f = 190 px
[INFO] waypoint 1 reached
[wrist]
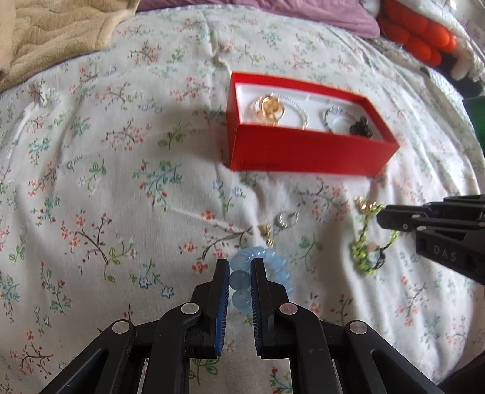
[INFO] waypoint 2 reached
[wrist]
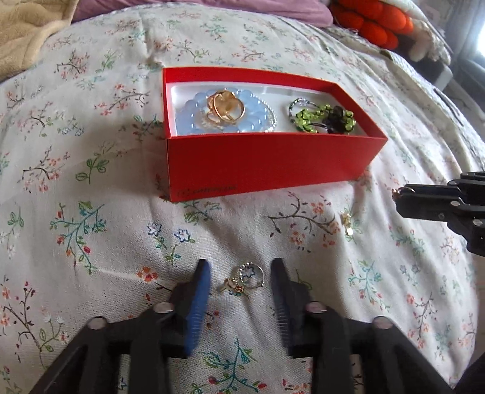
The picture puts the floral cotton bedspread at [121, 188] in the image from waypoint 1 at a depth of 0.184m.
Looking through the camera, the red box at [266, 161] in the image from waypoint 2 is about 0.140m away.
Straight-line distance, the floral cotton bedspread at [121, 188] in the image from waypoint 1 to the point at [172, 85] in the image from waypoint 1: 0.164m.
